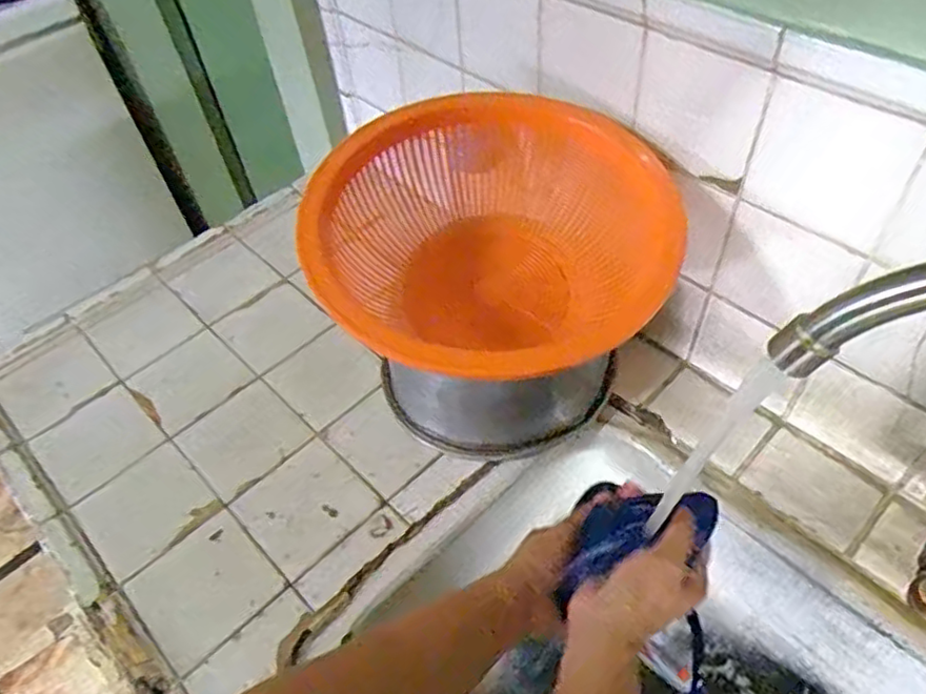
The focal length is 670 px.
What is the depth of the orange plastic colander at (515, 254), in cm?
55.7
